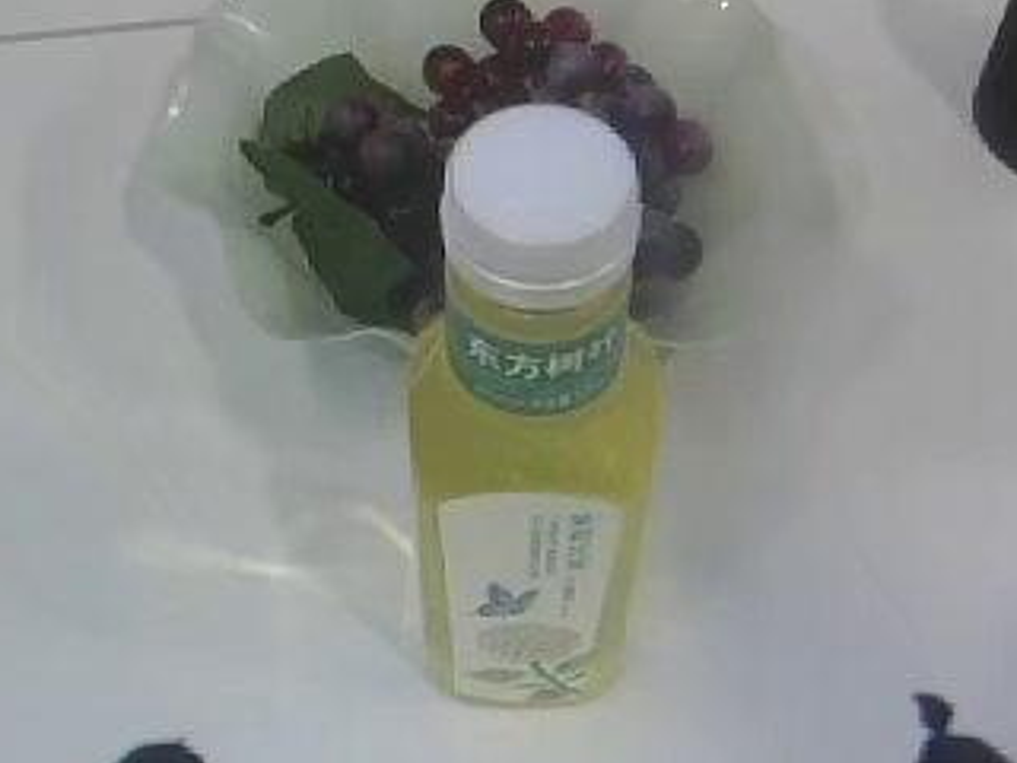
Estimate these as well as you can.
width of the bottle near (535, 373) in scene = 6 cm.
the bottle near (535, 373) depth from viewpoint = 34 cm.
